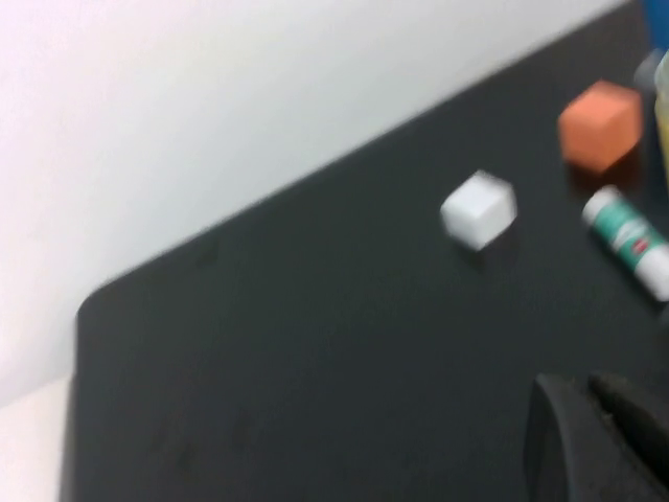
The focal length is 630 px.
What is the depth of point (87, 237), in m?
0.567
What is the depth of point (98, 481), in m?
0.425
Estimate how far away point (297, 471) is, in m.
0.373
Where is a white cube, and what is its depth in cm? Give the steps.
Location: (479, 209)
Endpoints: (459, 188), (502, 232)
Apparent size = √((502 - 459)² + (232 - 188)²) = 62 px
True size ≈ 4.5 cm
Distance from the camera = focal length × true size / apparent size = 630 × 4.5 / 62 = 45.7 cm
